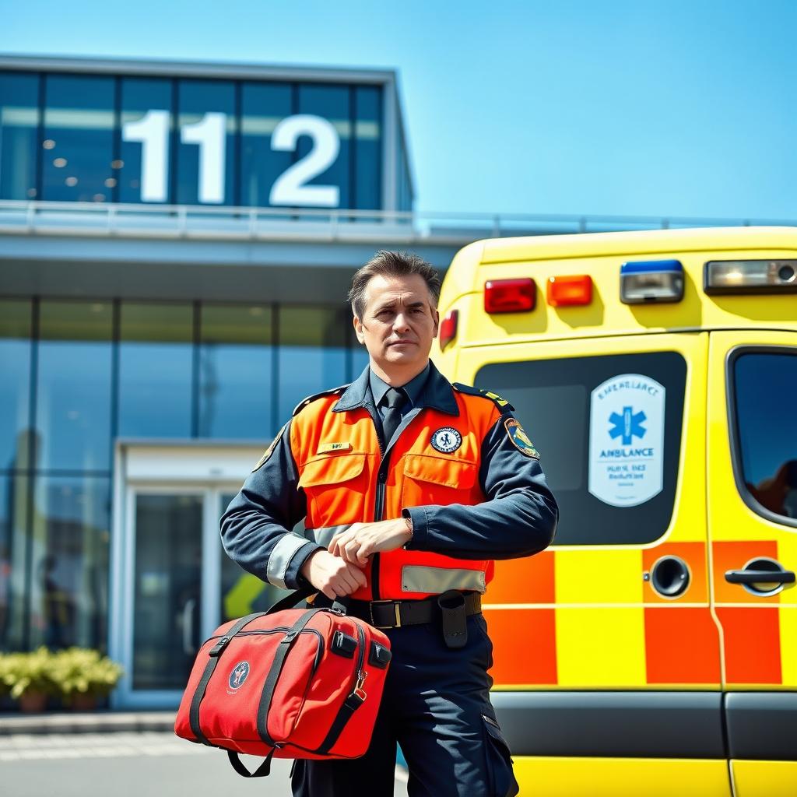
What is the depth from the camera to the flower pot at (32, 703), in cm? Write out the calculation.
Edge pixels: (18, 702), (47, 702)
Actual size across the view ~ 34.4 cm
Size in pixels = 47 - 18 = 29 px
Focal length ~ 1190 px
Depth = focal length * actual size / size in pixels = 1190 * 34.4 / 29 = 1411.6 cm
